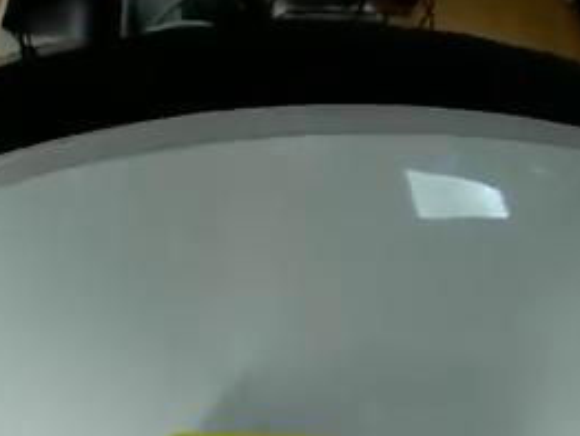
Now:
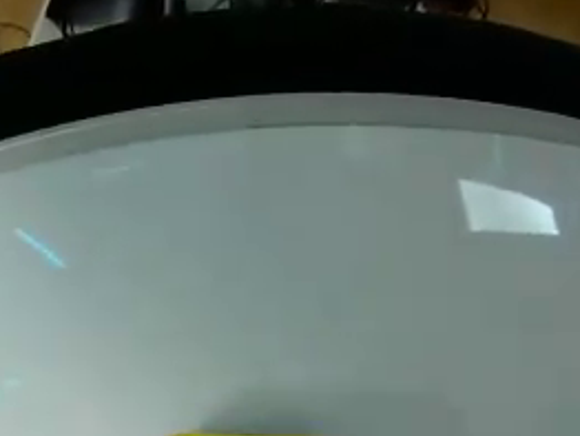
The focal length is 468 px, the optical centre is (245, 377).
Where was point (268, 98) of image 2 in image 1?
[235, 109]
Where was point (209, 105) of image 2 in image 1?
[178, 116]
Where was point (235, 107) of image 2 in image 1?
[204, 118]
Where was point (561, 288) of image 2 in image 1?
[514, 276]
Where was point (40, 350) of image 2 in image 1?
[27, 357]
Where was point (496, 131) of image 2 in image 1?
[449, 133]
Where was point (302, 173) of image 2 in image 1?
[269, 179]
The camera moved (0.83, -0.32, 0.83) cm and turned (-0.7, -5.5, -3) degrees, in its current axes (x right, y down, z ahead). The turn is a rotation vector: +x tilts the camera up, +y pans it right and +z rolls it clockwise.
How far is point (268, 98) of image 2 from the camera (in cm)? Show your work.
In image 1: (235, 109)
Lens distortion: too large to triangulate
Depth by eye ≈ 14.7 cm
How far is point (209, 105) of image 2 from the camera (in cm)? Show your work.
In image 1: (178, 116)
Lens distortion: too large to triangulate
Depth by eye ≈ 14.7 cm
